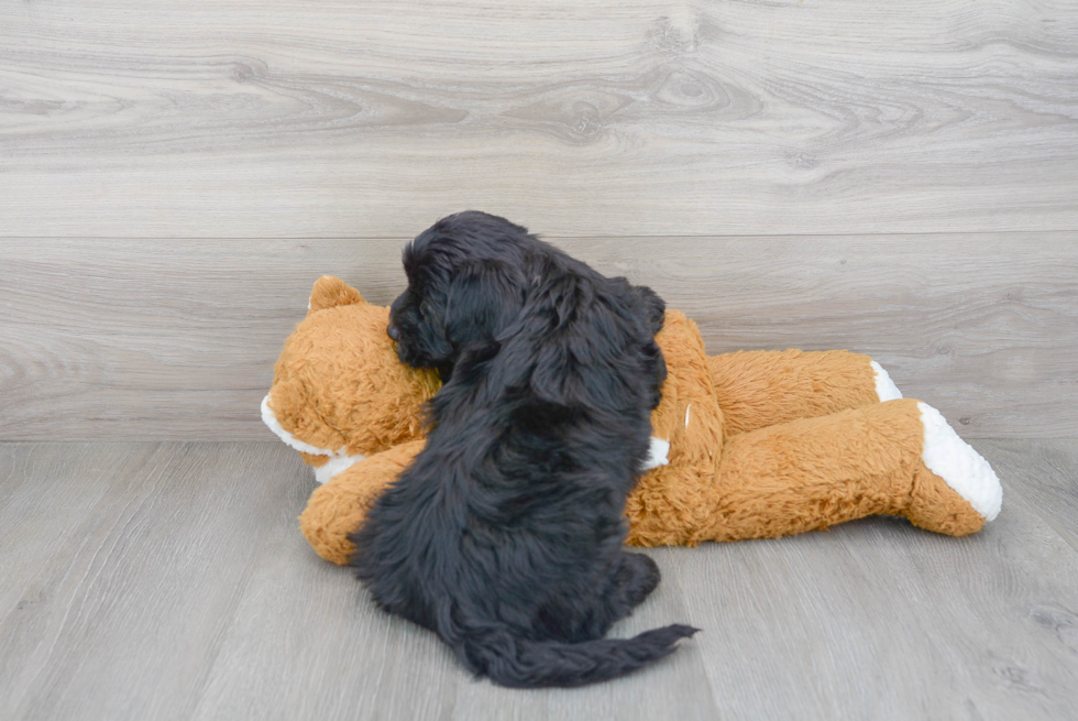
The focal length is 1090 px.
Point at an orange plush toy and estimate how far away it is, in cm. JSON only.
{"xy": [696, 452], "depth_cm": 83.9}
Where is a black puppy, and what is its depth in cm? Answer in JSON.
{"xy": [520, 457], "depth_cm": 72.5}
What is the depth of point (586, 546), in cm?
71.4
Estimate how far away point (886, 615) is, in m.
0.765
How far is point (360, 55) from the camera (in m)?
0.922
